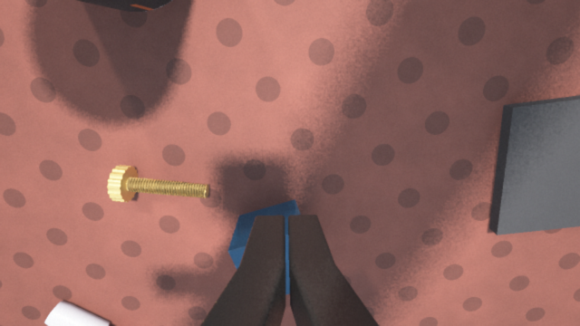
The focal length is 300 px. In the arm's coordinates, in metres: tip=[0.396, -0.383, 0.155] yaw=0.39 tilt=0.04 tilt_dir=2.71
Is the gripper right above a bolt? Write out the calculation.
Bolt: pixel (130, 184)
Where the gripper would land: (289, 149)
Offset right in the image ≈ -0.082 m
Offset up in the image ≈ -0.014 m
Image right, in the arm's axes = (cos(yaw), sin(yaw)) = (cos(0.39), sin(0.39)) = (0.925, 0.380)
Image up, in the arm's axes = (-sin(yaw), cos(yaw)) = (-0.380, 0.925)
Move = offset right × image right + offset up × image up = -0.082 × (0.925, 0.380) + (-0.014) × (-0.380, 0.925) = (-0.071, -0.044) m
Goal = tip + move = (0.396, -0.383) + (-0.071, -0.044) = (0.325, -0.427) m
Length of the move = √((-0.071)² + (-0.044)²) = 0.084 m
Lined up (within 0.02 m)? 0.084 ≥ 0.02, so no
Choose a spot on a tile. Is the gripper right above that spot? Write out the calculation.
Tile: pixel (537, 167)
Where the gripper would land: (289, 149)
Offset right in the image ≈ 0.128 m
Offset up in the image ≈ -0.008 m
Image right, in the arm's axes = (cos(yaw), sin(yaw)) = (cos(0.39), sin(0.39)) = (0.925, 0.380)
Image up, in the arm's axes = (-sin(yaw), cos(yaw)) = (-0.380, 0.925)
Move = offset right × image right + offset up × image up = 0.128 × (0.925, 0.380) + (-0.008) × (-0.380, 0.925) = (0.121, 0.041) m
Goal = tip + move = (0.396, -0.383) + (0.121, 0.041) = (0.517, -0.342) m
Length of the move = √(0.121² + 0.041²) = 0.128 m
Lined up (within 0.02 m)? 0.128 ≥ 0.02, so no
